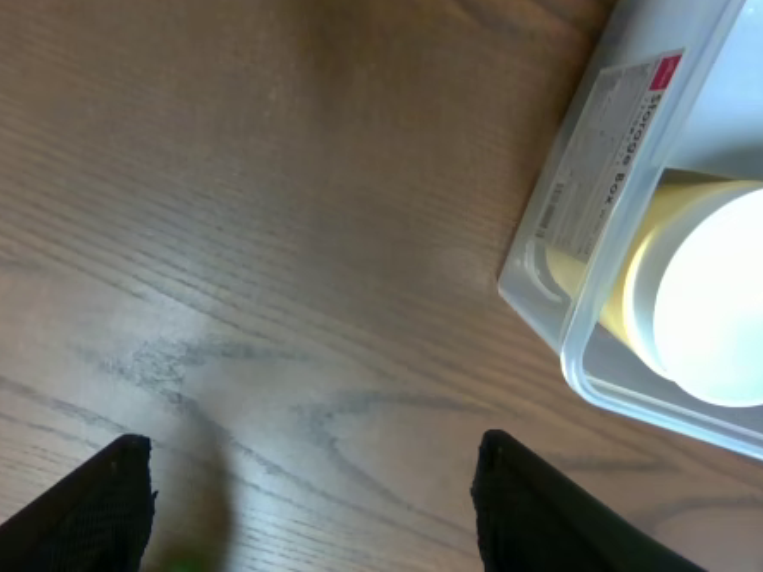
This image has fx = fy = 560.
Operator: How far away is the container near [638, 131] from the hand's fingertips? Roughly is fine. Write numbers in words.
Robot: eighteen centimetres
